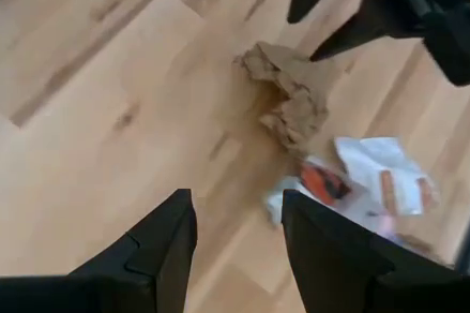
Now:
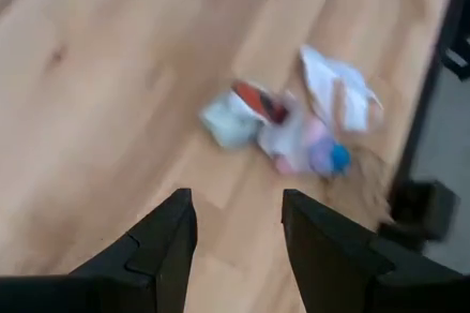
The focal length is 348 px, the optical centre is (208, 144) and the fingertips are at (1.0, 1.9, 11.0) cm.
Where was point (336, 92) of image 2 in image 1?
[386, 187]
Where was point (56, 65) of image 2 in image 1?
[124, 128]
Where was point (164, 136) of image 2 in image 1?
[224, 209]
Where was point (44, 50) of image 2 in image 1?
[115, 111]
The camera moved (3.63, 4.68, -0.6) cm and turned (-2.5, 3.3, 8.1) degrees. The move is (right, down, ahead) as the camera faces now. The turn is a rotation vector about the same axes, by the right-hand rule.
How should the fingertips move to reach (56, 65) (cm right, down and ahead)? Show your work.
In image 1: (124, 128)
Lens distortion: small
Corrected for the turn = (124, 128) rotated by (2.5, -3.3, -8.1) degrees = (100, 126)
Parallax in y = 126 - 65 = 61 px
Pixels from centre = 126 - 144 = -18 px
Depth = (focal length * move down - pixels from centre * move ahead) / parallax = (348 * 4.68 - (-18) * (-0.6)) / 61 = (1628.64 - 10.8) / 61 = 1617.84 / 61 = 26.5 cm
Right of the camera = (x - centre x) * depth / focal length = (56 - 208) * 26.5 / 348 = -11.6 cm
Down from the camera = (y - centre y) * depth / focal length = (65 - 144) * 26.5 / 348 = -6.0 cm
From the fingertips = (right, down, depth) - fingertips = (-11.6, -6.0, 26.5) - (1.0, 1.9, 11.0) = (-12.6, -7.9, 15.5) cm
Is that point where the fingertips would close? no
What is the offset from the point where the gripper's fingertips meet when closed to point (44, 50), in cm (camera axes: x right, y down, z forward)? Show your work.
In image 1: (115, 111)
Lens distortion: small
Corrected for the turn = (115, 111) rotated by (2.5, -3.3, -8.1) degrees = (88, 110)
Parallax in y = 110 - 50 = 60 px
Pixels from centre = 110 - 144 = -34 px
Depth = (focal length * move down - pixels from centre * move ahead) / parallax = (348 * 4.68 - (-34) * (-0.6)) / 60 = (1628.64 - 20.4) / 60 = 1608.24 / 60 = 26.8 cm
Right of the camera = (x - centre x) * depth / focal length = (44 - 208) * 26.8 / 348 = -12.6 cm
Down from the camera = (y - centre y) * depth / focal length = (50 - 144) * 26.8 / 348 = -7.2 cm
From the fingertips = (right, down, depth) - fingertips = (-12.6, -7.2, 26.8) - (1.0, 1.9, 11.0) = (-13.6, -9.1, 15.8) cm
Is that point where the fingertips would close? no
